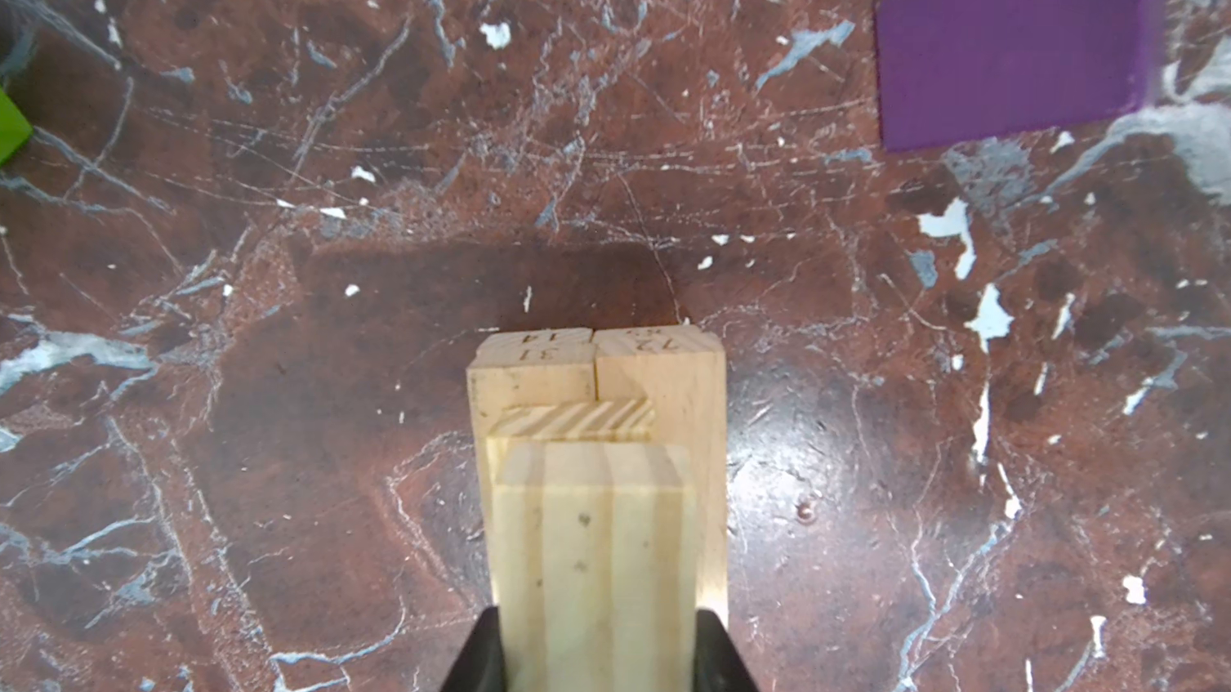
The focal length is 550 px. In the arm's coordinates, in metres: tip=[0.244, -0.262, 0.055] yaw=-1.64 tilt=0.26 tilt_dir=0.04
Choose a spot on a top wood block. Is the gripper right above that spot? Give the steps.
Top wood block: at (595, 540)
Where the gripper would land: (607, 650)
Offset right in the picture ≈ -0.002 m
Offset up in the picture ≈ 0.026 m
Picture right, in the arm's axes = (cos(yaw), sin(yaw)) = (cos(-1.64), sin(-1.64)) = (-0.069, -0.998)
Picture up, in the arm's axes = (-sin(yaw), cos(yaw)) = (0.998, -0.069)
Move = offset right × picture right + offset up × picture up = -0.002 × (-0.069, -0.998) + 0.026 × (0.998, -0.069) = (0.026, 0.000) m
Goal = tip + move = (0.244, -0.262) + (0.026, 0.000) = (0.270, -0.262) m
Distance to move = √(0.026² + 0.000²) = 0.026 m
Lined up (within 0.02 m)? 0.026 ≥ 0.02, so no
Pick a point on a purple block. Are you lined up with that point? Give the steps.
Purple block: at (1011, 38)
Where the gripper would land: (607, 650)
Offset right in the picture ≈ 0.073 m
Offset up in the picture ≈ 0.097 m
Picture right, in the arm's axes = (cos(yaw), sin(yaw)) = (cos(-1.64), sin(-1.64)) = (-0.069, -0.998)
Picture up, in the arm's axes = (-sin(yaw), cos(yaw)) = (0.998, -0.069)
Move = offset right × picture right + offset up × picture up = 0.073 × (-0.069, -0.998) + 0.097 × (0.998, -0.069) = (0.092, -0.080) m
Goal = tip + move = (0.244, -0.262) + (0.092, -0.080) = (0.336, -0.342) m
Distance to move = √(0.092² + (-0.080)²) = 0.122 m
Lined up (within 0.02 m)? 0.122 ≥ 0.02, so no
